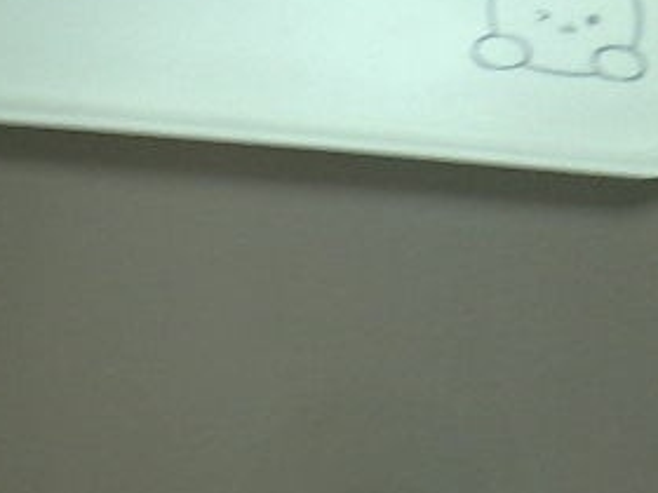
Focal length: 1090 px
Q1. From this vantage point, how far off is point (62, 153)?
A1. 345 mm.

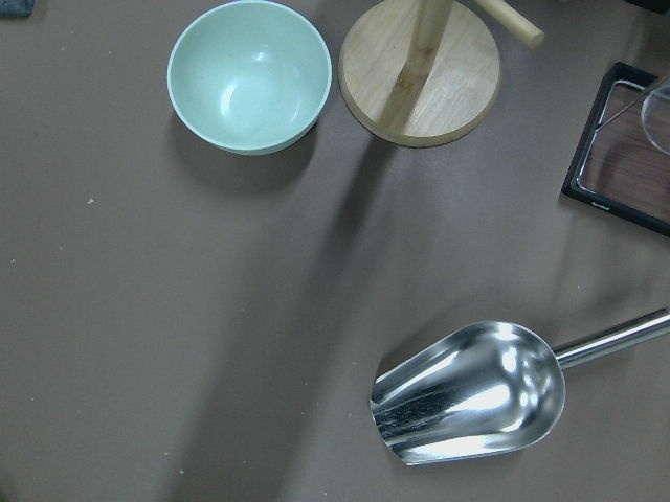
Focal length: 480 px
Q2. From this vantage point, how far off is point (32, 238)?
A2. 430 mm.

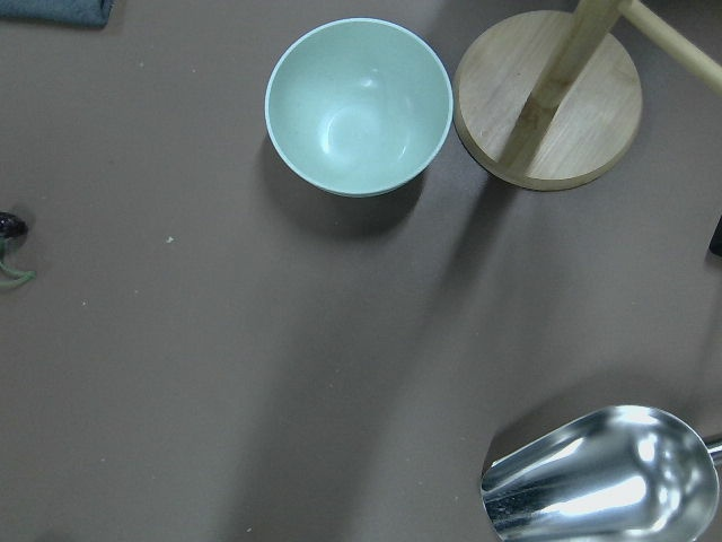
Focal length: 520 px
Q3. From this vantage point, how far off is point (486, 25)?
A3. 443 mm.

